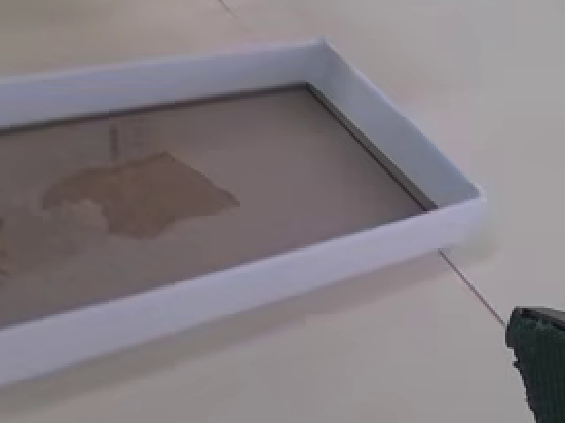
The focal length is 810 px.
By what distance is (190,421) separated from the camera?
190 millimetres

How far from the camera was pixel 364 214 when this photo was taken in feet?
0.886

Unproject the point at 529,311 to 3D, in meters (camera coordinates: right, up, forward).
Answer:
(0.030, -0.012, 0.104)

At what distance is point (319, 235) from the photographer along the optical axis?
0.839 ft

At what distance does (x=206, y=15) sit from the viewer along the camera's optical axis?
13.53 inches

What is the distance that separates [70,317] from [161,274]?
0.127ft

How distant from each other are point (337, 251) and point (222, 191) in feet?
0.146

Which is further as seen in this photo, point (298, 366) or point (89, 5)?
point (89, 5)

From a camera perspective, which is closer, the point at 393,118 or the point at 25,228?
the point at 25,228

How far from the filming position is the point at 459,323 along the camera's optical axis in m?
0.243

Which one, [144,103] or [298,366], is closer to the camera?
[298,366]

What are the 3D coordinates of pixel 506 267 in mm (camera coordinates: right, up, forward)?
(70, -18, 268)

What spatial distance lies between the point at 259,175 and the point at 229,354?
0.079m

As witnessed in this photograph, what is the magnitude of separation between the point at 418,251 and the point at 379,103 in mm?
73

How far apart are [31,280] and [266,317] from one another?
0.064m

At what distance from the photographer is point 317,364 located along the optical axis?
8.48 inches

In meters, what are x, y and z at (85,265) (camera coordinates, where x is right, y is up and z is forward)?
(-0.054, -0.015, 0.219)

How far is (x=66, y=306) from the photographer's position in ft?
0.673

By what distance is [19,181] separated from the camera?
0.778 feet

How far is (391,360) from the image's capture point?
22.4 cm

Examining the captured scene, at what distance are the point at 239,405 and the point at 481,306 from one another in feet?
0.293
